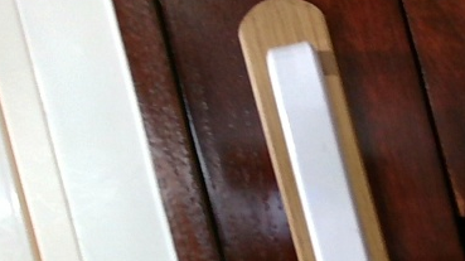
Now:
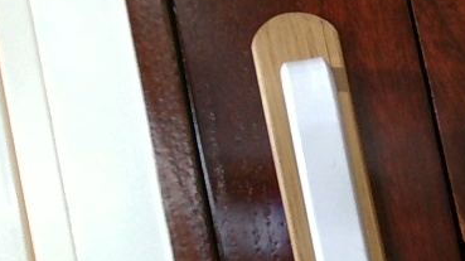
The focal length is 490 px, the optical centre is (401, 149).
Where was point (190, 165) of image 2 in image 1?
[185, 154]
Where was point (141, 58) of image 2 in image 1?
[130, 50]
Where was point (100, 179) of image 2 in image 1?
[97, 172]
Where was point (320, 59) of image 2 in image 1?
[305, 44]
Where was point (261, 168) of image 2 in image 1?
[256, 154]
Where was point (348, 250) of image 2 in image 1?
[342, 229]
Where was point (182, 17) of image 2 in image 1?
[167, 6]
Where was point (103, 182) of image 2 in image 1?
[101, 175]
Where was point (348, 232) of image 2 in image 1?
[341, 211]
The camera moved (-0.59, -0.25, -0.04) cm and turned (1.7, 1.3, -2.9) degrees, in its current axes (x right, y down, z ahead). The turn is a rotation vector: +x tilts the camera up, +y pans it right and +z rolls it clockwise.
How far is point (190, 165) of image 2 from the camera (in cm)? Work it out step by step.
Same point in image 1: (185, 154)
Lens distortion: small
Corrected for the turn = (185, 154) rotated by (-1.7, -1.3, 2.9) degrees = (171, 157)
Parallax in x = 171 − 190 = -19 px
Pixels from centre = 171 − 401 = -230 px
Depth = (focal length × move right − pixels from centre × move ahead) / parallax = (490 × (-0.59) − (-230) × (-0.04)) / (-19) = (-289.1 − 9.2) / (-19) = -298.3 / (-19) = 15.7 cm
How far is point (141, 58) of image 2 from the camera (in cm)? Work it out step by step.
Same point in image 1: (130, 50)
Lens distortion: small
Corrected for the turn = (130, 50) rotated by (-1.7, -1.3, 2.9) degrees = (122, 50)
Parallax in x = 122 − 141 = -19 px
Pixels from centre = 122 − 401 = -279 px
Depth = (focal length × move right − pixels from centre × move ahead) / parallax = (490 × (-0.59) − (-279) × (-0.04)) / (-19) = (-289.1 − 11.16) / (-19) = -300.26 / (-19) = 15.8 cm
